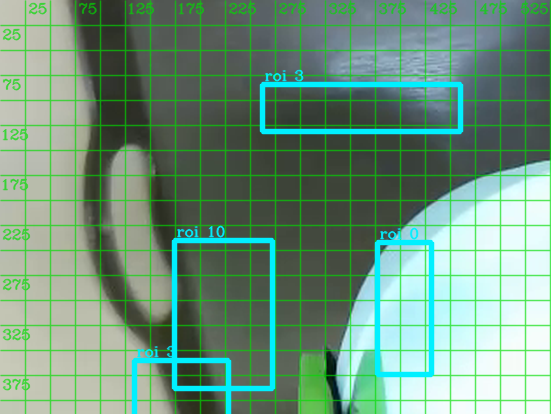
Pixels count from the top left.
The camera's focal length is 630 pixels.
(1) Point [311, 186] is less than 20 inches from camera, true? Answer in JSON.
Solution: {"answer": true}
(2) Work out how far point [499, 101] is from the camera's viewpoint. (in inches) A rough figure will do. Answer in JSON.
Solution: {"answer_in": 12}
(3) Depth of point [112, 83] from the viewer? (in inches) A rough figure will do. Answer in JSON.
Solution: {"answer_in": 11}
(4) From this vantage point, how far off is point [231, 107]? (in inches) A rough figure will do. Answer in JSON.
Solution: {"answer_in": 11}
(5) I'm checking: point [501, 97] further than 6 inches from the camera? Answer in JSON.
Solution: {"answer": true}
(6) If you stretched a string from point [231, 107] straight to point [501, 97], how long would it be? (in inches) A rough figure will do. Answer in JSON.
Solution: {"answer_in": 5}
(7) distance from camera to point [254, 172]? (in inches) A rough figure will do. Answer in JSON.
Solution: {"answer_in": 12}
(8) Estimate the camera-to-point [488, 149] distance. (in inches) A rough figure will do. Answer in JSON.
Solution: {"answer_in": 12}
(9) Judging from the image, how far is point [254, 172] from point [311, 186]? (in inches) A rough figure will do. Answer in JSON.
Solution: {"answer_in": 1}
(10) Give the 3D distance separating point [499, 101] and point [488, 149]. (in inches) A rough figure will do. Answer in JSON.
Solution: {"answer_in": 1}
